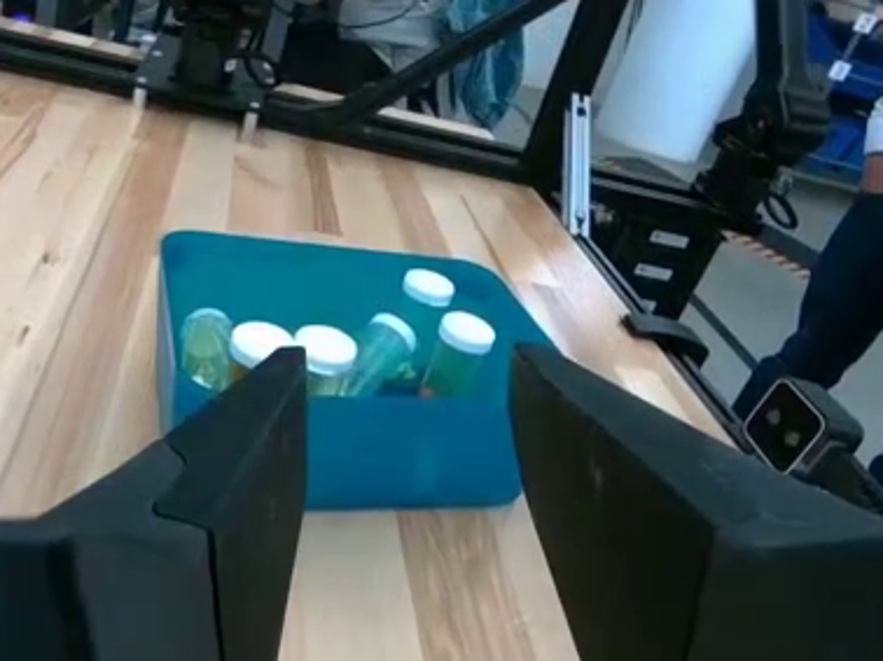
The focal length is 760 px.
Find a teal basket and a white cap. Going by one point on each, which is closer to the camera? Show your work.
Teal basket: at (402, 451), depth ≈ 32.7 cm
White cap: at (466, 332), depth ≈ 37.6 cm
Comparison: 32.7 < 37.6
Closer: teal basket
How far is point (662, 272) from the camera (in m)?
0.903
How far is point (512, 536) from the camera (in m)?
0.354
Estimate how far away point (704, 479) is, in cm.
6.5
